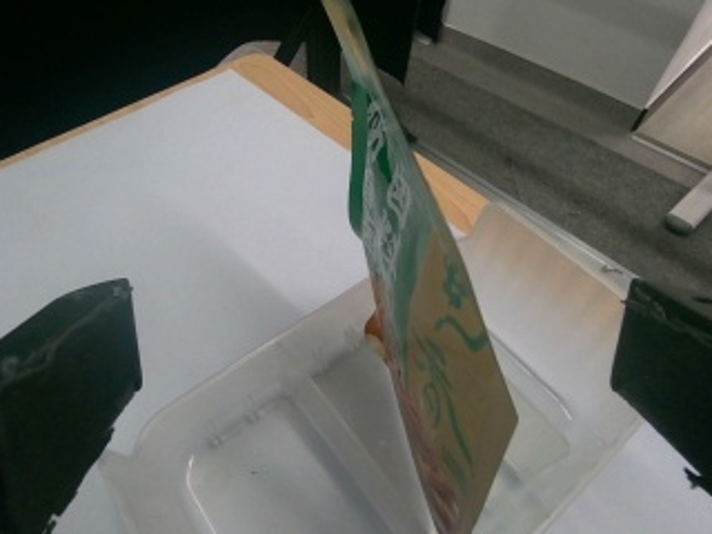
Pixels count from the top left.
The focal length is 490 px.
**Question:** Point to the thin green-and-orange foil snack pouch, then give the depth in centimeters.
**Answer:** x=419, y=334, 15.4 cm

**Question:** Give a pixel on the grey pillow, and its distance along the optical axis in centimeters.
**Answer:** I can't tell, because I don't see any grey pillow.

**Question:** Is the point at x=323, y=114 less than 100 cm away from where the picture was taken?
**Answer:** Yes

